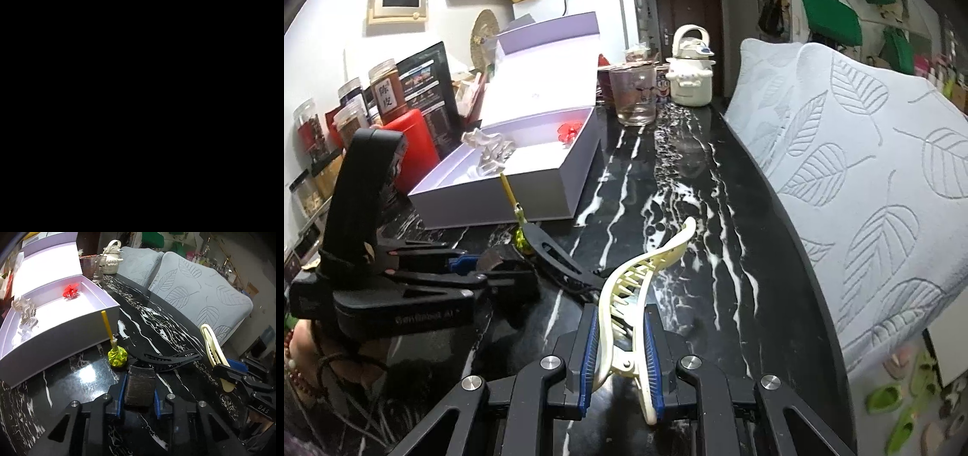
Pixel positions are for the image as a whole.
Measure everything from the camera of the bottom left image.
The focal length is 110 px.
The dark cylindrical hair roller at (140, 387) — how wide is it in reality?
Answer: 2.5 cm
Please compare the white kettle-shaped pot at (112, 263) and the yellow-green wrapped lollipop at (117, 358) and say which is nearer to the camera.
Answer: the yellow-green wrapped lollipop
